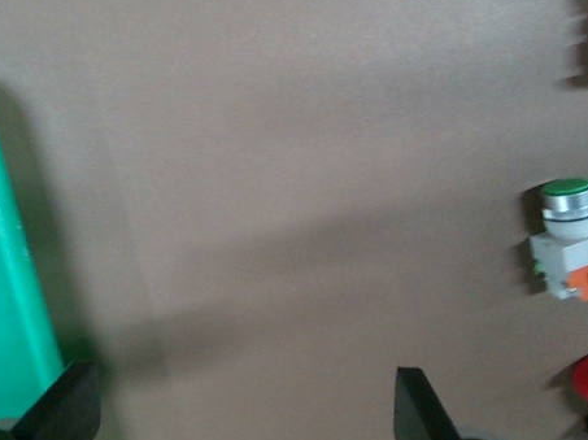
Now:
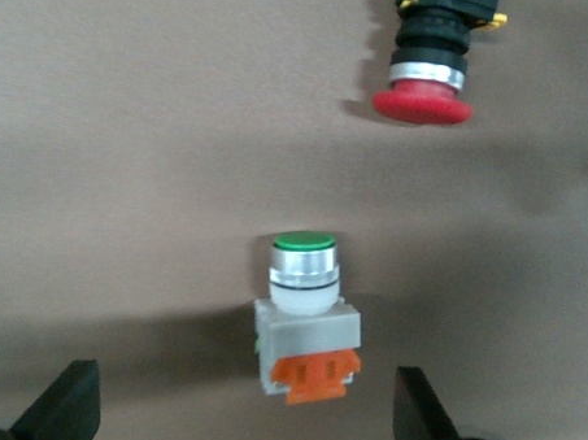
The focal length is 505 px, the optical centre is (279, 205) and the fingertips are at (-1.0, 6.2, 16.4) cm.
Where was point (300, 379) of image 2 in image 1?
out of view
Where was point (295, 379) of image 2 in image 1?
[586, 283]
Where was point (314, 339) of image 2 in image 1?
out of view
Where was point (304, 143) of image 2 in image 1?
[540, 115]
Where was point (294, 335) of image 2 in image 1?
[579, 253]
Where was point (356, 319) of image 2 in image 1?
out of view
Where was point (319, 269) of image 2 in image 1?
out of view
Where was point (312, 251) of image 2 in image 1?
[579, 192]
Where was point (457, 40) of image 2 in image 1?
out of view
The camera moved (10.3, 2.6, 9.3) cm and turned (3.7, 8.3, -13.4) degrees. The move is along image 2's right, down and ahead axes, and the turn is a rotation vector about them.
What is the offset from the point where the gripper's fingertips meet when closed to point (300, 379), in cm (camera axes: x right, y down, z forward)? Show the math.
Match in image 1: out of view, so can't triangulate
Estimated depth ≈ 19.2 cm
Right of the camera = (x − centre x) × depth ÷ focal length = (300 − 279) × 19.2 ÷ 505 = 0.8 cm
Down from the camera = (y − centre y) × depth ÷ focal length = (379 − 205) × 19.2 ÷ 505 = 6.6 cm
From the fingertips = (right, down, depth) − fingertips = (0.8, 6.6, 19.2) − (-1.0, 6.2, 16.4) = (1.8, 0.4, 2.8) cm
If I closed now, would that point be between the fingertips? no
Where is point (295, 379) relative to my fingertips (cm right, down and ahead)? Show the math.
Match in image 1: (586, 283)
Lens distortion: small
Without the rotation = (586, 283) rotated by (-3.7, -8.3, 13.4) degrees = (470, 367)
Shift in x = 470 − 295 = 175 px
Pixels from centre = 470 − 279 = 191 px
Depth = (focal length × move right − pixels from centre × move ahead) ÷ shift = (505 × 10.3 − 191 × 9.3) ÷ 175 = (5201.5 − 1776.3) ÷ 175 = 3425.2 ÷ 175 = 19.6 cm
Right of the camera = (x − centre x) × depth ÷ focal length = (295 − 279) × 19.6 ÷ 505 = 0.6 cm
Down from the camera = (y − centre y) × depth ÷ focal length = (379 − 205) × 19.6 ÷ 505 = 6.8 cm
From the fingertips = (right, down, depth) − fingertips = (0.6, 6.8, 19.6) − (-1.0, 6.2, 16.4) = (1.6, 0.6, 3.2) cm
If I closed now, would that point be between the fingertips? no
